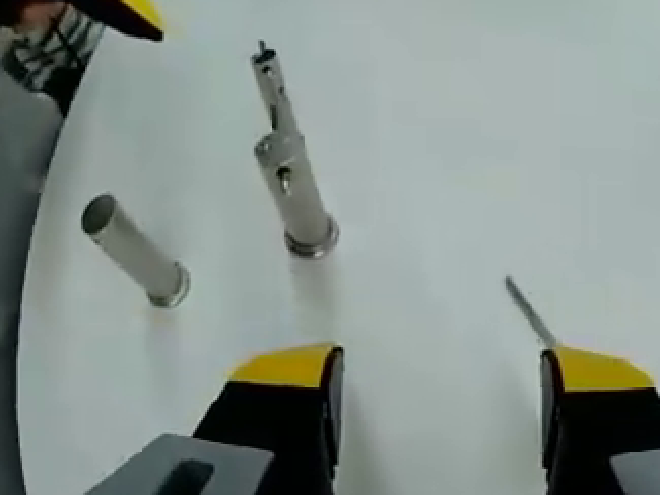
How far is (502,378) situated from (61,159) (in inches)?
12.98

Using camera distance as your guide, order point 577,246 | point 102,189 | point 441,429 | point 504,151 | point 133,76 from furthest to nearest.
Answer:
1. point 133,76
2. point 102,189
3. point 504,151
4. point 577,246
5. point 441,429

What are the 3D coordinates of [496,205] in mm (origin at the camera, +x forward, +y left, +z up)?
(202, -82, 20)

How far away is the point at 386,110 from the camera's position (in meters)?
0.249

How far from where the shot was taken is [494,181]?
209mm

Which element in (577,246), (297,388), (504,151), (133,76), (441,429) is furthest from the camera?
(133,76)

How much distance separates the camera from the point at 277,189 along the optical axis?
0.545 feet

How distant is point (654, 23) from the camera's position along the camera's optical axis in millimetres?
258

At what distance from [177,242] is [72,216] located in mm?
97

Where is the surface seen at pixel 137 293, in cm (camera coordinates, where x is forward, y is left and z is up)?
(21.4, 10.4, -2.8)

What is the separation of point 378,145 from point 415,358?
0.122 meters

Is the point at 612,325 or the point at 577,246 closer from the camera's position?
the point at 612,325

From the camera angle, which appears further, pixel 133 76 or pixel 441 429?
pixel 133 76

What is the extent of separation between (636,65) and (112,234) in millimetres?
343

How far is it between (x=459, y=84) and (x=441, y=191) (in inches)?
3.48

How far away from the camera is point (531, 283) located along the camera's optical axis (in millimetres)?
178

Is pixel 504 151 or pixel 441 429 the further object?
pixel 504 151

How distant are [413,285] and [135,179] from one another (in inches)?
7.36

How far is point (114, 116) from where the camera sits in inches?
11.84

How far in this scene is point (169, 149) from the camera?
26.7cm

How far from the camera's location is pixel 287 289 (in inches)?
7.91

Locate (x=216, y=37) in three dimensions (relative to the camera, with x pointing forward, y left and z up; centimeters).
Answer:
(33.4, 10.7, 17.4)

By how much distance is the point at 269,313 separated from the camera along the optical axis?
19.7cm
